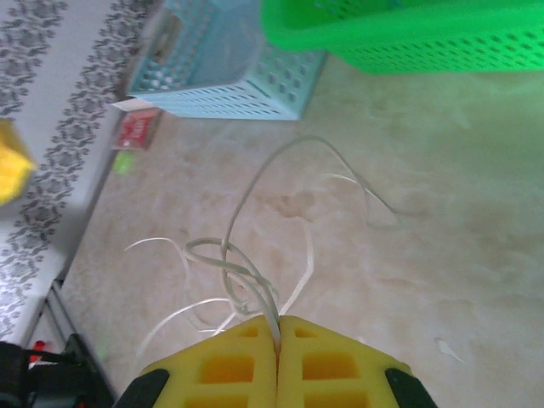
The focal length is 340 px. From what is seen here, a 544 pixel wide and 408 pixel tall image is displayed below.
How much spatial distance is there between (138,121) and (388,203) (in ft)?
1.740

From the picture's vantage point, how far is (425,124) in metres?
0.244

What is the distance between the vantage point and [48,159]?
655 millimetres

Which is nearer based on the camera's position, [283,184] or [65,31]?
[283,184]

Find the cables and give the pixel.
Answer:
(231, 265)

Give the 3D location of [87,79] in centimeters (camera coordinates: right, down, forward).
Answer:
(-37.7, -26.1, 67.4)

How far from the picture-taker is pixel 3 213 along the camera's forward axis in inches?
24.55

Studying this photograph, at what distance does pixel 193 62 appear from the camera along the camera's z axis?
52.4 centimetres

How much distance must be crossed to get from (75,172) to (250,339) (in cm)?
74.3

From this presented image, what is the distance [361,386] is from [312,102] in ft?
1.011

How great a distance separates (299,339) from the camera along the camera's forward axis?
2.97 inches

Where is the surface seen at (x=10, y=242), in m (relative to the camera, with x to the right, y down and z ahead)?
(-0.505, 0.068, 0.638)

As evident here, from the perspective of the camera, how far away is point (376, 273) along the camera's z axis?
23.4cm

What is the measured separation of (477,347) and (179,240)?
0.330 metres

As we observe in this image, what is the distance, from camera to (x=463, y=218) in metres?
0.207

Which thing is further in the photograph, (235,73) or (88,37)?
(88,37)

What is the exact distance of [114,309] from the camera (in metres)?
0.476

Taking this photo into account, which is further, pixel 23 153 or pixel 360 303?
pixel 360 303
